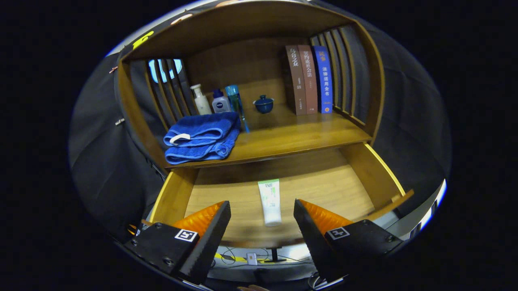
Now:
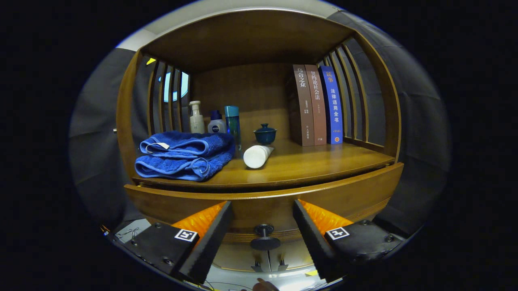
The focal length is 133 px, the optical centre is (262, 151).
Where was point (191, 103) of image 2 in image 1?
[192, 87]
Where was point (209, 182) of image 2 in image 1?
[229, 158]
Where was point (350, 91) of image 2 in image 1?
[341, 70]
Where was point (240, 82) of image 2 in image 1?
[234, 57]
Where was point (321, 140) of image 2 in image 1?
[313, 110]
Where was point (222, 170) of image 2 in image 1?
[235, 146]
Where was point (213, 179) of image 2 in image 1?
[231, 155]
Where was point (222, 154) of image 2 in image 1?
[232, 132]
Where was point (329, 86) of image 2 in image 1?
[321, 65]
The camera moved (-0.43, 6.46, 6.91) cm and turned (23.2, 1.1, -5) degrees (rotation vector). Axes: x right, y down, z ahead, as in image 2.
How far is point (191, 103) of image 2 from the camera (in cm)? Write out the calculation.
Match in image 1: (192, 87)
Lens distortion: too large to triangulate
Estimated depth: about 33.7 cm
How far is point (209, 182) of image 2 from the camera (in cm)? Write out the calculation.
Match in image 1: (229, 158)
Lens distortion: too large to triangulate
Estimated depth: about 17.1 cm
